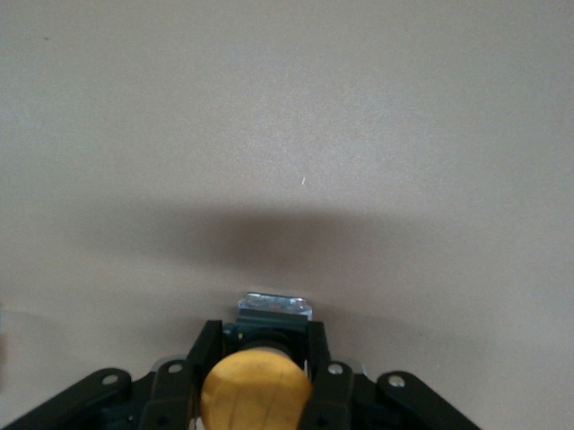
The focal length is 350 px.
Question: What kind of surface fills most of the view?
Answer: A plain, smooth, light grey surface

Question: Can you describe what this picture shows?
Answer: A black gripper with a round yellow-orange part and a clear tip is seen against a nearly empty pale grey surface with a soft dark shadow on it.

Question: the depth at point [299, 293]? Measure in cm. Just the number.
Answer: 18.8

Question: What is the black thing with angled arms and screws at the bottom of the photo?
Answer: Part of a robot gripper

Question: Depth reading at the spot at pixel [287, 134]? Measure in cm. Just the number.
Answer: 18.1

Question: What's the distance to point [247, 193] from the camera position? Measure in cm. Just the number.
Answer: 18.4

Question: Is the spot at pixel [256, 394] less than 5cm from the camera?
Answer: no

